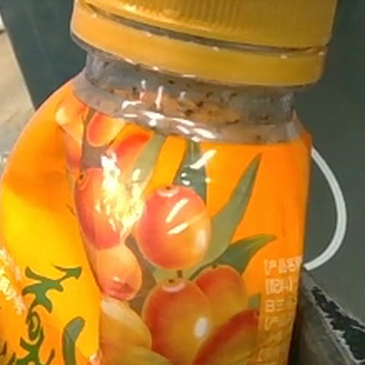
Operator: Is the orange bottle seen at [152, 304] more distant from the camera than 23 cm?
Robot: no
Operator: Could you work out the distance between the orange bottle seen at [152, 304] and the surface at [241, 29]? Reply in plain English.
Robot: Estimated: 4 cm.
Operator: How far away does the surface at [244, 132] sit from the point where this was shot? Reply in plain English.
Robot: Around 10 cm.
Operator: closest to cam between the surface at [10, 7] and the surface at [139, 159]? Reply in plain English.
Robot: Pretty sure it's the surface at [139, 159].
